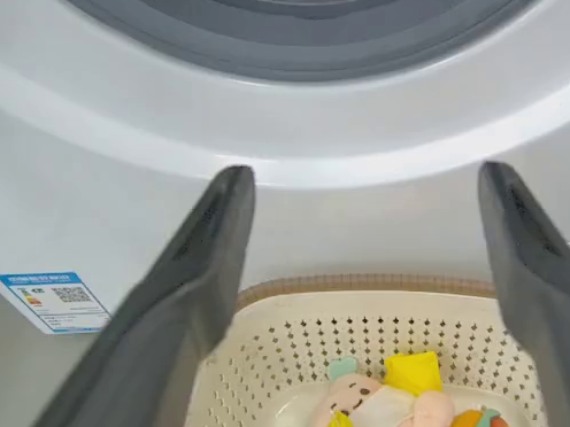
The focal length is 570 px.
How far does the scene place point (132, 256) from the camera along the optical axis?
1.596 ft

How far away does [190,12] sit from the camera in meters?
0.340

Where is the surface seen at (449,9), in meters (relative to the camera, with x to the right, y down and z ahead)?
(0.091, -0.115, 0.300)

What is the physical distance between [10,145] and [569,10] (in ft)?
1.169

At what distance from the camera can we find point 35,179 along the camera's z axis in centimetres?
41.4

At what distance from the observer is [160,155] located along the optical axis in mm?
398

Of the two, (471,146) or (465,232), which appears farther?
(465,232)

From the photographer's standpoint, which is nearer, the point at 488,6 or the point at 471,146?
the point at 488,6

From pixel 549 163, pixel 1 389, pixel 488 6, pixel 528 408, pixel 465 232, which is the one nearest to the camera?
pixel 488 6

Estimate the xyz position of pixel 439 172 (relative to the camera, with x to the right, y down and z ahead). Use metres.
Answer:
(0.105, -0.027, 0.377)

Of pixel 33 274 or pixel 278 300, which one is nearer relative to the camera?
pixel 278 300

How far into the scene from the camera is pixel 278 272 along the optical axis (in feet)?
1.616

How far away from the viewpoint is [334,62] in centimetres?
33.5

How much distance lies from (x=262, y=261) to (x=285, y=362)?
104 mm

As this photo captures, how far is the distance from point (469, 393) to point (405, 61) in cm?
33.1

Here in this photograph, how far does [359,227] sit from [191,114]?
152mm

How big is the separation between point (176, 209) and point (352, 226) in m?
0.130

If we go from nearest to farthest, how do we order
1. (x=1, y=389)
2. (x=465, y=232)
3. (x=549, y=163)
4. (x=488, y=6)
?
(x=488, y=6) < (x=549, y=163) < (x=465, y=232) < (x=1, y=389)

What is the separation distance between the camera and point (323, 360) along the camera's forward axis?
524mm

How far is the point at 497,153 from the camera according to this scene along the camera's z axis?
0.358 meters

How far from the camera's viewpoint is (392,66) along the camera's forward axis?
0.334m

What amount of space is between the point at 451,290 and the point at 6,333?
47.9 centimetres

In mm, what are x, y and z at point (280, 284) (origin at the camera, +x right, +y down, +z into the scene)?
(-3, 55, 454)
